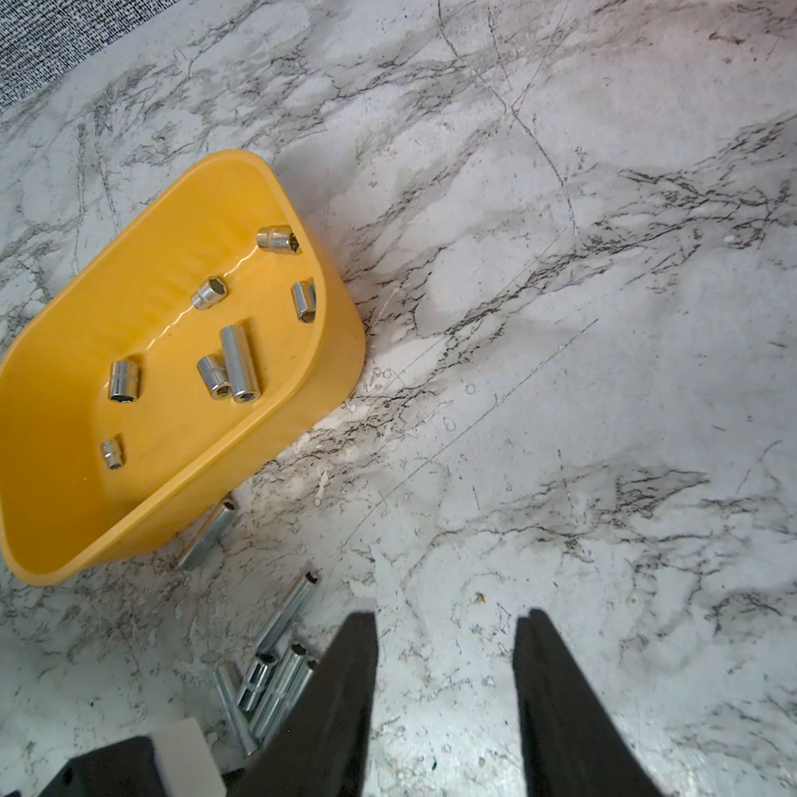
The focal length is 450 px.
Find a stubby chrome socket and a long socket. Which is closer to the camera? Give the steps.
Stubby chrome socket: pixel (125, 372), depth ≈ 32.7 cm
Long socket: pixel (307, 579), depth ≈ 25.2 cm
Depths: 25.2 < 32.7
Answer: long socket
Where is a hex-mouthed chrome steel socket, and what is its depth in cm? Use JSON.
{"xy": [214, 374], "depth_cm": 29.4}
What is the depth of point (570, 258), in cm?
24.8
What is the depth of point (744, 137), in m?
0.231
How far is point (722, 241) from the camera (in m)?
0.224
